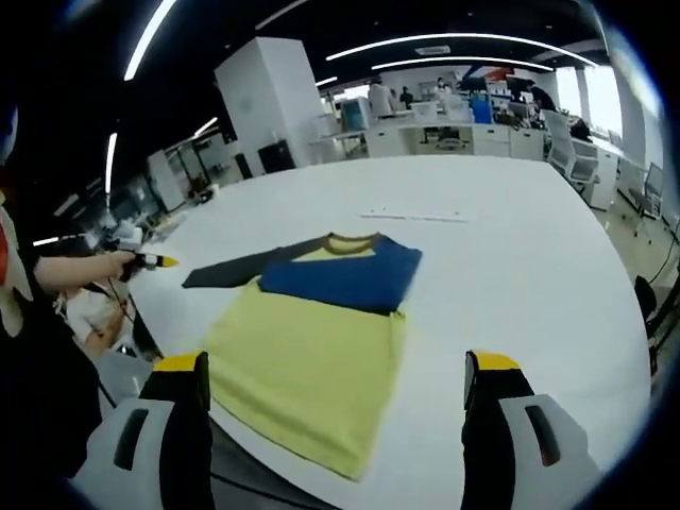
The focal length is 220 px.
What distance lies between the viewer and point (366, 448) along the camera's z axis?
0.593 ft

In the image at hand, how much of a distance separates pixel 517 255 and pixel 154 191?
8.606 metres

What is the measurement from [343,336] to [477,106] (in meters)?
2.473

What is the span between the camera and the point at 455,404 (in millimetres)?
192

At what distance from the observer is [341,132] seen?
7.930 ft

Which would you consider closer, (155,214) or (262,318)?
(262,318)

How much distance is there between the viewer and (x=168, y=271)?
707 millimetres

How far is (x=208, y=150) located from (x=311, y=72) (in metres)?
6.086

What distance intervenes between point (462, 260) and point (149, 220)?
6.478 m

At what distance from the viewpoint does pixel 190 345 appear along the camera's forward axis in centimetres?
37.4

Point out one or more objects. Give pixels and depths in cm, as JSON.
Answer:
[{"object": "white table", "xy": [510, 267], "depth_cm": 31.6}]

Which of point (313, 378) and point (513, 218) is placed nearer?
point (313, 378)

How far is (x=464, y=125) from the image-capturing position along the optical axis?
1.635 m

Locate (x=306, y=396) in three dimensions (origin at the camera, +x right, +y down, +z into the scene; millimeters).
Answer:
(-38, 184, 252)

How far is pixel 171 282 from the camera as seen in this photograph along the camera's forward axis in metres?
0.625

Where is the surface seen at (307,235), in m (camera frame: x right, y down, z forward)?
(-0.075, -0.056, 0.599)

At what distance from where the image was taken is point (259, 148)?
9.516ft

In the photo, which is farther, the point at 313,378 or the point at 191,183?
the point at 191,183
